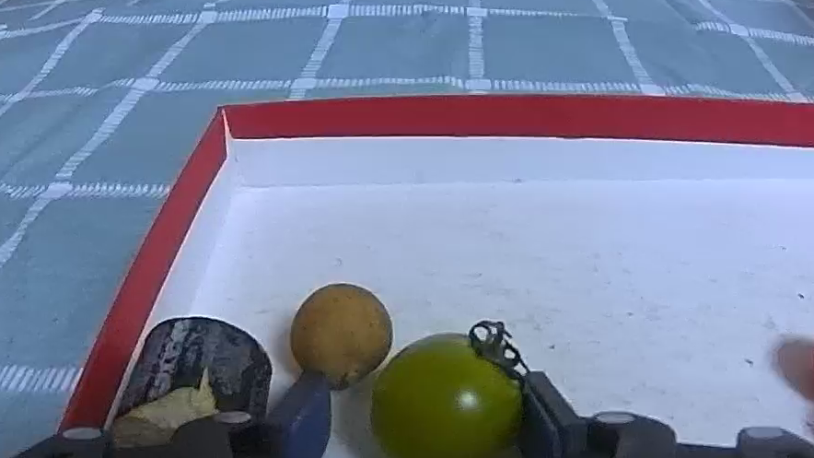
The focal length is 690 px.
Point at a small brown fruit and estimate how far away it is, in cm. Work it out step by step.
Pixel: (341, 328)
Endpoints: (305, 369), (377, 298)
Size in the image = sqrt((377 - 305)**2 + (369 - 298)**2) = 101 px
True size ~ 2.6 cm
Depth = focal length * true size / size in the image = 690 * 2.6 / 101 = 17.8 cm
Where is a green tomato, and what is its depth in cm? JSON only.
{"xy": [443, 411], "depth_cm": 12.9}
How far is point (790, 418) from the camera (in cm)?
16.2
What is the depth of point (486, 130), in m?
0.246
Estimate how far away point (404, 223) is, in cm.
23.4
